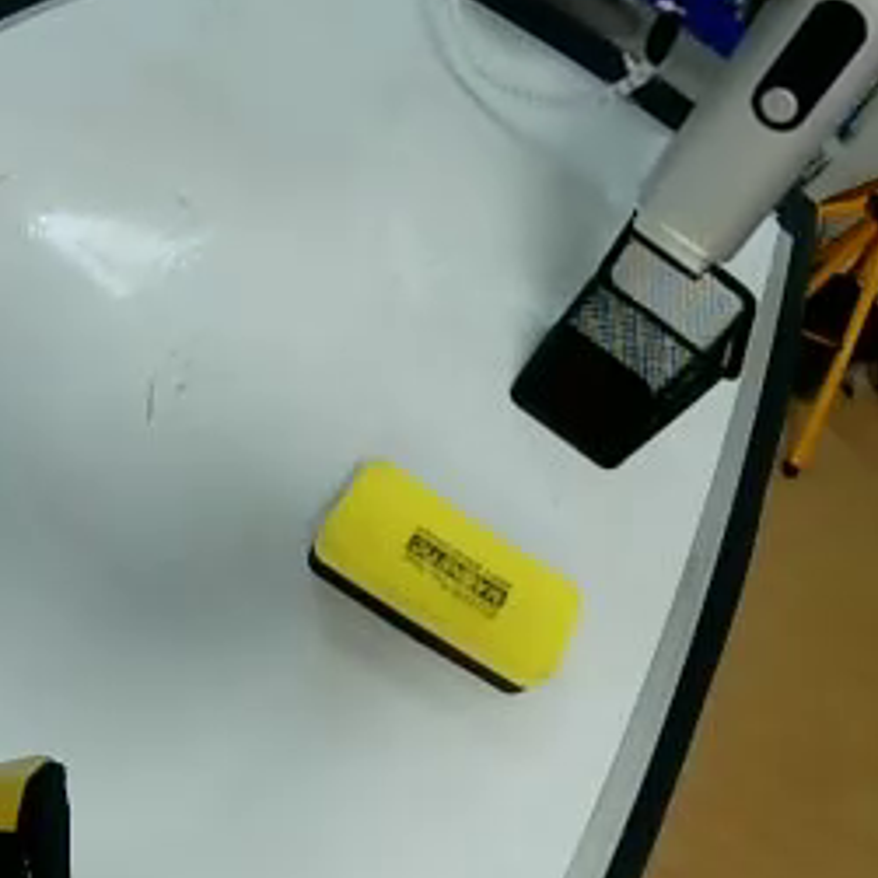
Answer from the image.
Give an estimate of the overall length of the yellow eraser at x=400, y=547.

Approximately 0.11 m

